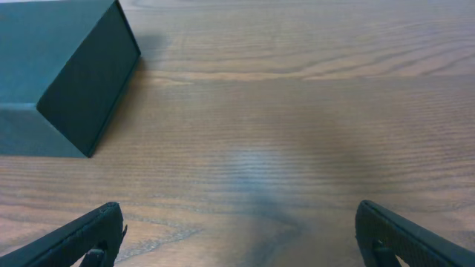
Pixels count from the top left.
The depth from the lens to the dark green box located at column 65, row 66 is 8.6 inches.
